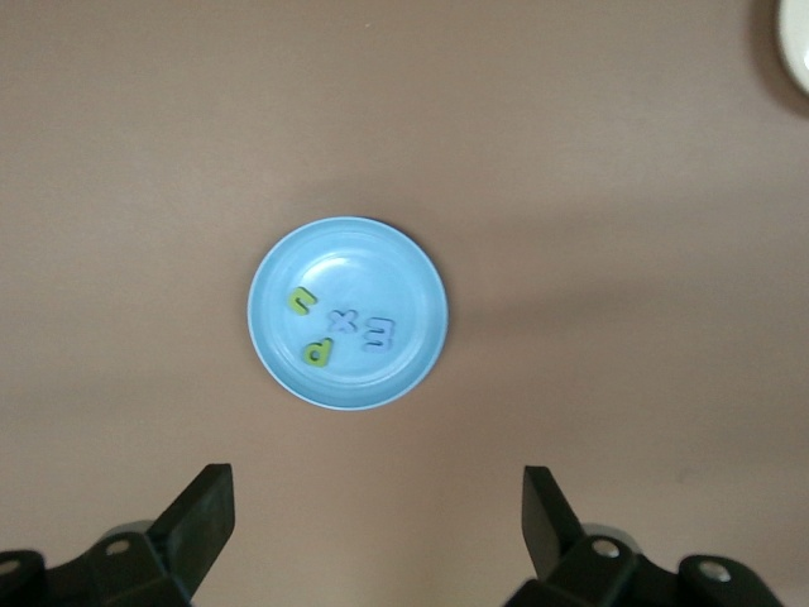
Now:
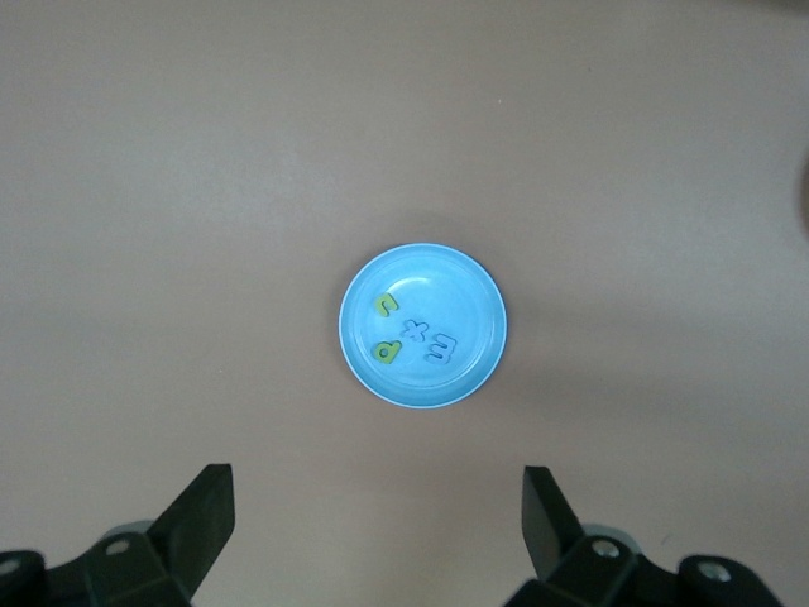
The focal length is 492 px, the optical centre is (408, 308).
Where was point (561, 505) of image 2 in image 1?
on the gripper
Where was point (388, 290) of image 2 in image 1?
[300, 283]
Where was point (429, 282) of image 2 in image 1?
[344, 262]
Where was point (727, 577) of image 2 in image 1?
on the gripper
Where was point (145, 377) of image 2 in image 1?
[60, 449]
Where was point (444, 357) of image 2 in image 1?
[384, 343]
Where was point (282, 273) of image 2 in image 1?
[174, 295]
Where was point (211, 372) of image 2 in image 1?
[131, 425]
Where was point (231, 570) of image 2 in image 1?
out of view
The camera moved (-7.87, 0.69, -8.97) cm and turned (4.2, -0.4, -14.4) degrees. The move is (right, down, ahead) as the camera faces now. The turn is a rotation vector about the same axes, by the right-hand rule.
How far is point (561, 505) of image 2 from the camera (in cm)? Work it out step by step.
In image 1: it moves with the camera, so can't triangulate
Depth by eye ≈ 12.5 cm
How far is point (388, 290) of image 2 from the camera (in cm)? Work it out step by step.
In image 1: (300, 283)
Lens distortion: small
Without the rotation = (300, 283) rotated by (-4.2, 0.4, 14.4) degrees = (309, 293)
Shift in x = 309 − 388 = -79 px
Pixels from centre = 309 − 408 = -99 px
Depth = (focal length × move right − pixels from centre × move ahead) / shift = (492 × (-7.87) − (-99) × (-8.97)) / (-79) = (-3872.04 − 888.03) / (-79) = -4760.07 / (-79) = 60.3 cm
